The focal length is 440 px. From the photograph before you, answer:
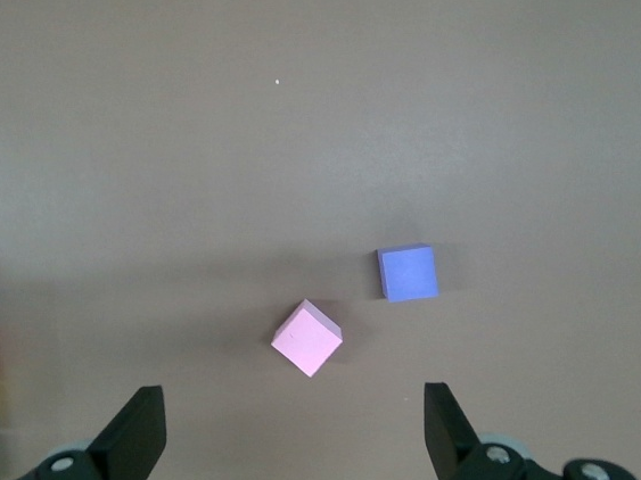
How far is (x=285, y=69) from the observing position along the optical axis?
0.561 m

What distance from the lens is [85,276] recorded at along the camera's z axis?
23.09 inches

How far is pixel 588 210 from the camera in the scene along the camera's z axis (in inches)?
22.36

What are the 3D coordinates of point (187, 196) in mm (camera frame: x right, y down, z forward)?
(-174, -57, 576)

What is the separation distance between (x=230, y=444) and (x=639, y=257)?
0.598 meters

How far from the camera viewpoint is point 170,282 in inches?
23.05

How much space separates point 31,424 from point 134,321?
0.676ft

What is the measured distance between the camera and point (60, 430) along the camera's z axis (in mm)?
603

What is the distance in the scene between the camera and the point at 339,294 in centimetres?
58.3

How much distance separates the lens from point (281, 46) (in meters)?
0.559

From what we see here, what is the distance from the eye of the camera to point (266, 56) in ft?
1.839

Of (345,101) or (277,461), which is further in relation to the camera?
(277,461)

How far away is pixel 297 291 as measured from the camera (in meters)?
0.583

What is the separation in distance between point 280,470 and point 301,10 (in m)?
0.610

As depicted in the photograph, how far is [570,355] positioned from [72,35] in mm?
778

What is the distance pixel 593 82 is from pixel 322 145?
14.09 inches

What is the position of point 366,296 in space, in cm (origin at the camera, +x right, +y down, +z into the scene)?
(6.0, 7.4, 58.2)

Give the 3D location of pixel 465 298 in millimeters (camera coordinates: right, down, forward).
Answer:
(190, 77, 580)

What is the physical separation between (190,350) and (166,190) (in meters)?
0.216

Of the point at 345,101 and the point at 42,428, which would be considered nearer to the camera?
the point at 345,101
